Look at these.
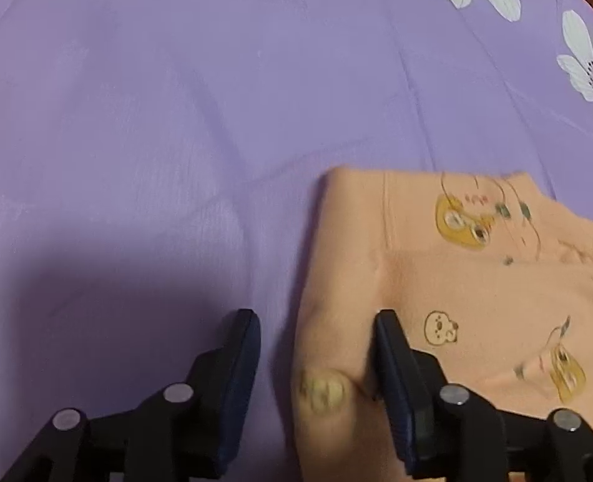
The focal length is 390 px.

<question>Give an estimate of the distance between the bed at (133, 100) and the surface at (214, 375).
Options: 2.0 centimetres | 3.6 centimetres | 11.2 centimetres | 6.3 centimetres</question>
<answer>11.2 centimetres</answer>
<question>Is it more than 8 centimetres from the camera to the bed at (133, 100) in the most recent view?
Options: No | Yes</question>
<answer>Yes</answer>
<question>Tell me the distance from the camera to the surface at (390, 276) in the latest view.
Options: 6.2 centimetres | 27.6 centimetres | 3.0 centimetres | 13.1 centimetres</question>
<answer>13.1 centimetres</answer>
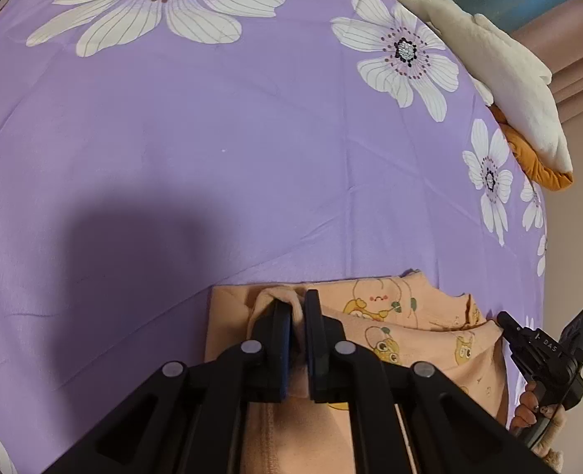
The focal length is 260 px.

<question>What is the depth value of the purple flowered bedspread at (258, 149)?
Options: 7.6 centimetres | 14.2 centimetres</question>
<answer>14.2 centimetres</answer>
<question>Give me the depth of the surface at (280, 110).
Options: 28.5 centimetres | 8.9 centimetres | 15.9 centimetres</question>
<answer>15.9 centimetres</answer>
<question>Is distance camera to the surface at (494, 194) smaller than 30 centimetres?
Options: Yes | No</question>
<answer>No</answer>
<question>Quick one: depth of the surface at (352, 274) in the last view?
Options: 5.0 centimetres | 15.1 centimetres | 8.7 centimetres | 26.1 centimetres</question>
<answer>15.1 centimetres</answer>
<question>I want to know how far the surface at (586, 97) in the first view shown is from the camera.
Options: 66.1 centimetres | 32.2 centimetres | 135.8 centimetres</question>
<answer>32.2 centimetres</answer>
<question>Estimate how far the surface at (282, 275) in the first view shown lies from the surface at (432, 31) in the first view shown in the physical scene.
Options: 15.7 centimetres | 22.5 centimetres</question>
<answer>22.5 centimetres</answer>
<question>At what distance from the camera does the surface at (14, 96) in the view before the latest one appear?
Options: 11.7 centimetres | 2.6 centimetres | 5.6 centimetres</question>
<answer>11.7 centimetres</answer>
